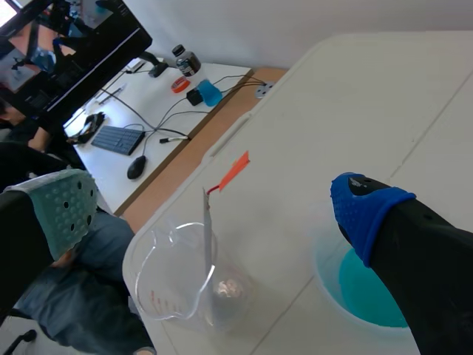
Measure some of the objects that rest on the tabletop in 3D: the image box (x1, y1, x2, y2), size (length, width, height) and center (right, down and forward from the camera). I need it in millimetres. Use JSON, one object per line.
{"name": "clear plastic measuring cup", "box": [135, 223, 253, 331], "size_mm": [94, 89, 93], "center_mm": [-37, 105, 295]}

